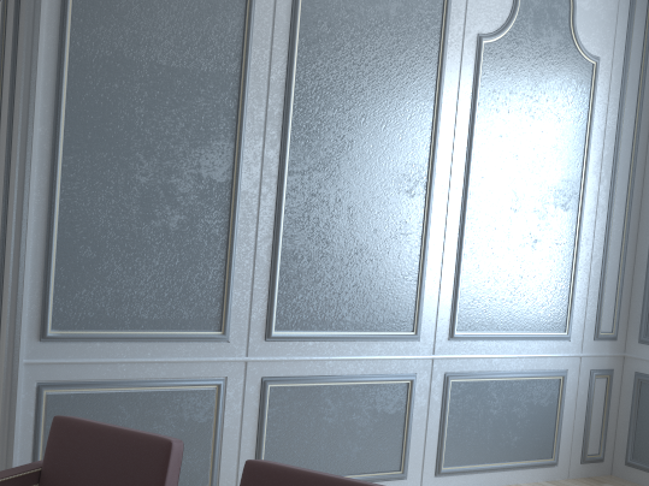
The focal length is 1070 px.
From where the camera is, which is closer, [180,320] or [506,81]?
[180,320]

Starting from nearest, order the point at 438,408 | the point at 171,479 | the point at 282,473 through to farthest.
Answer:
the point at 282,473, the point at 171,479, the point at 438,408

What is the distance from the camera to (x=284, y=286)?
4.56m

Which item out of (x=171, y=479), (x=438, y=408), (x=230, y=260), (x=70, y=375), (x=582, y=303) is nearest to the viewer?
(x=171, y=479)

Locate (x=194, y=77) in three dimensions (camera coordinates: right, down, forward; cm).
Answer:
(-52, -66, 424)

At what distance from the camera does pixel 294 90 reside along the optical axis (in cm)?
452

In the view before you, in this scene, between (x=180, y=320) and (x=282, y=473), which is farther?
(x=180, y=320)

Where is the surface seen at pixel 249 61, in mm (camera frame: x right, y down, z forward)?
(-306, -738, 4377)

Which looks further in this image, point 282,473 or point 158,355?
point 158,355

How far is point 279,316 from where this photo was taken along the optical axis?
456 centimetres

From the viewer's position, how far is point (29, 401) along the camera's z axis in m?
3.95

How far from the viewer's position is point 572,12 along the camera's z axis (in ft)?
17.7

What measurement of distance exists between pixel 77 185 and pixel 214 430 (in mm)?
1190

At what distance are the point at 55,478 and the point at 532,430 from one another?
2994 mm

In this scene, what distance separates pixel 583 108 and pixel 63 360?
295 centimetres

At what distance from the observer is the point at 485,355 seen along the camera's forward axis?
5.26m

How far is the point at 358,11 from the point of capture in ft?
15.3

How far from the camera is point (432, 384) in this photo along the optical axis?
5.09m

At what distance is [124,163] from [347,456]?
1716 mm

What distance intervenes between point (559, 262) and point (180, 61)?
2.33 m

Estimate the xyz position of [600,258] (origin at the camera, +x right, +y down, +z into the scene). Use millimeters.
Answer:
(1427, 81, 5666)

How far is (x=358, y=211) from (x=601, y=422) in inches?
79.1

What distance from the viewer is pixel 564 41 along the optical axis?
538 cm
